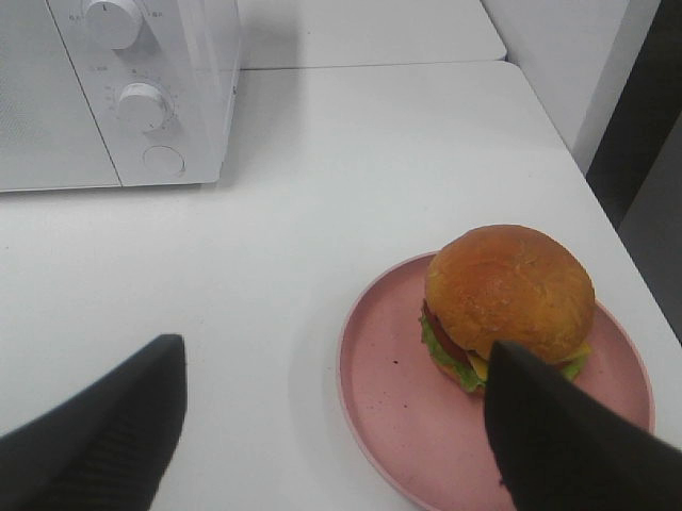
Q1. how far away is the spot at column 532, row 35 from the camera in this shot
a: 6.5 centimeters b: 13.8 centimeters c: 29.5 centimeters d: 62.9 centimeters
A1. d

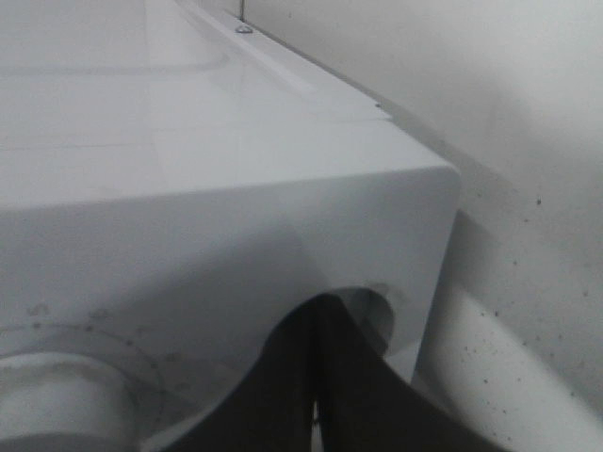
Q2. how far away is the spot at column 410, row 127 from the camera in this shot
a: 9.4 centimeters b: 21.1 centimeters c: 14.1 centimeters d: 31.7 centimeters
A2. c

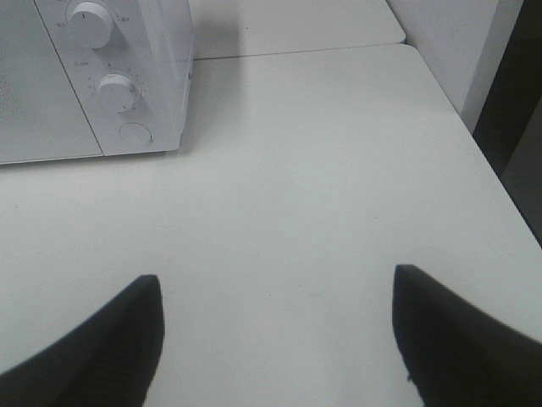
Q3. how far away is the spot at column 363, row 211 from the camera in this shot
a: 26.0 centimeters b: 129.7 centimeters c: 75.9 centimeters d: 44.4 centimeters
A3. d

